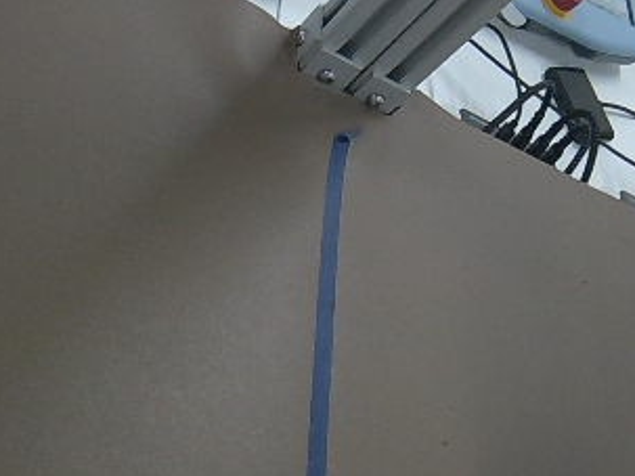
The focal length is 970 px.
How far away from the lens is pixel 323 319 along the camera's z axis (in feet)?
1.533

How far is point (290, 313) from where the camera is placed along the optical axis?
457 mm

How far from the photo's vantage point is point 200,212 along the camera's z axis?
45.5cm

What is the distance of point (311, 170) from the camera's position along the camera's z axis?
50.7 cm

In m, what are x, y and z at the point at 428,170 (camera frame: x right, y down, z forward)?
(0.063, -0.038, 0.559)

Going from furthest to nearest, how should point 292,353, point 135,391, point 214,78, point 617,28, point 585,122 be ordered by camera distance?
1. point 617,28
2. point 585,122
3. point 214,78
4. point 292,353
5. point 135,391

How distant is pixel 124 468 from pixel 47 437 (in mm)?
33

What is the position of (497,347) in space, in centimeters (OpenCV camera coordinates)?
(9.7, 5.9, 52.6)

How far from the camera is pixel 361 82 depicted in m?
0.536

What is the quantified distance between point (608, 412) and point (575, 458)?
0.151 feet

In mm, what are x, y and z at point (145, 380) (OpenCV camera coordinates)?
(-71, 59, 399)

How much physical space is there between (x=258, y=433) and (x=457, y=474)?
11.2 centimetres

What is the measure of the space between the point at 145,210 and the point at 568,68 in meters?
0.532

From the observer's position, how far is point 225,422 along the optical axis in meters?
0.412

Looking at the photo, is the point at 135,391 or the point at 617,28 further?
the point at 617,28

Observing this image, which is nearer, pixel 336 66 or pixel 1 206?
pixel 1 206

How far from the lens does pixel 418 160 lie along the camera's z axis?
0.559 meters

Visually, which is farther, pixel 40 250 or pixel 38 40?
pixel 38 40

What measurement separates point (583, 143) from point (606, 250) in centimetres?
15.2

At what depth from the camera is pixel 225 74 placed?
19.86 inches

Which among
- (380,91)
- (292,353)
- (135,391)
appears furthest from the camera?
(380,91)

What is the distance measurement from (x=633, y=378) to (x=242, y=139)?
276 millimetres

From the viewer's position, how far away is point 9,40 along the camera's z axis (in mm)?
440
